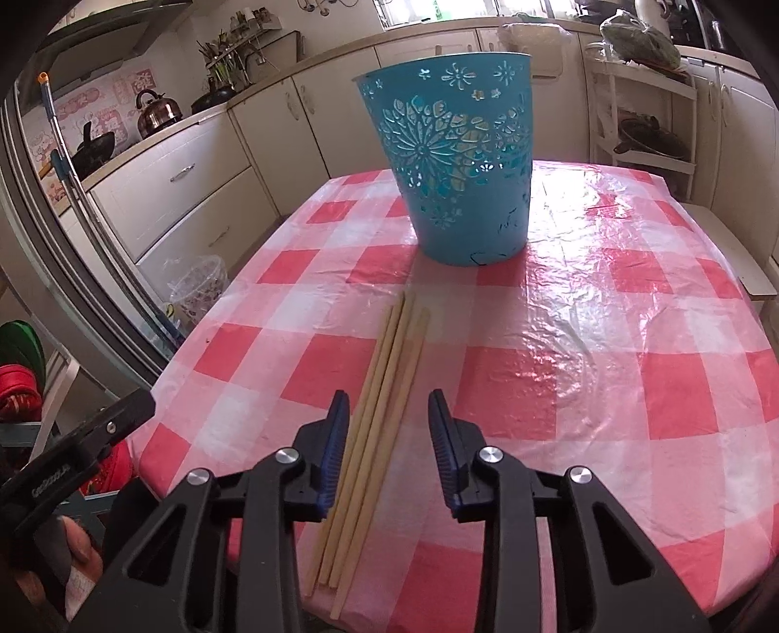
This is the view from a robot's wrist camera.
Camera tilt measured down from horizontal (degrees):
43
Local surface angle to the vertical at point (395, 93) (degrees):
7
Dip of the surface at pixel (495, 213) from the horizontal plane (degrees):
87
